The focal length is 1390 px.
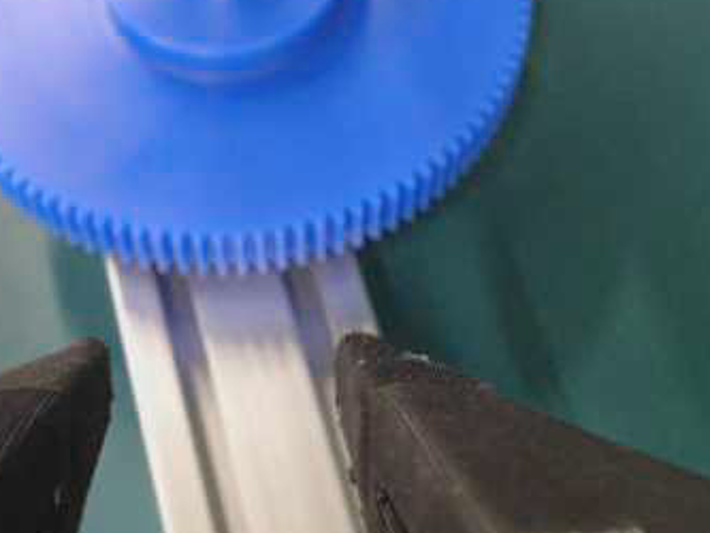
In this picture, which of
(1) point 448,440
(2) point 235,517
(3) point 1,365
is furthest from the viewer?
(3) point 1,365

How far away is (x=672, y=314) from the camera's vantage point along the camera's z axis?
0.35 metres

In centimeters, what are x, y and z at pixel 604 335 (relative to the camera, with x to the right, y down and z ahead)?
(6.2, 1.7, 35.0)

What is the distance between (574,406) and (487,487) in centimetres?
24.2

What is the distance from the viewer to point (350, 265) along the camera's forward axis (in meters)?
0.34

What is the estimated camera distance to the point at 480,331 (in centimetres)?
35.0

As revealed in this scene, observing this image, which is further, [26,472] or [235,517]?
[235,517]

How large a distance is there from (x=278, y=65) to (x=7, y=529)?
0.732ft

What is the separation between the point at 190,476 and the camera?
31.3 cm

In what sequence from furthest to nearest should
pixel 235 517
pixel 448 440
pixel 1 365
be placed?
1. pixel 1 365
2. pixel 235 517
3. pixel 448 440

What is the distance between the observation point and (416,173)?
317 millimetres

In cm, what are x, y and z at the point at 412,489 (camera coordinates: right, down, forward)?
(0.5, 2.0, 12.5)

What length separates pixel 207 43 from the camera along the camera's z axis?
319 millimetres

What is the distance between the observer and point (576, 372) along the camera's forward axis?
1.131 ft

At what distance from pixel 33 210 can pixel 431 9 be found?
10.6 cm

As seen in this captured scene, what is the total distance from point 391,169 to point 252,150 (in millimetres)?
32

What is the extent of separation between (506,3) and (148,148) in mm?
93

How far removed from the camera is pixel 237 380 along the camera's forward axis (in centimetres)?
32.5

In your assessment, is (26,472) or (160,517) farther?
(160,517)

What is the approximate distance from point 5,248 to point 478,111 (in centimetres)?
13.0

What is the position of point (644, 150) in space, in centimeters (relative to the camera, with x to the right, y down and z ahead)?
(7.7, -3.1, 37.9)

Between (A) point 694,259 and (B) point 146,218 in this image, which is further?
(A) point 694,259

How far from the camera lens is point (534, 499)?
9.9 centimetres
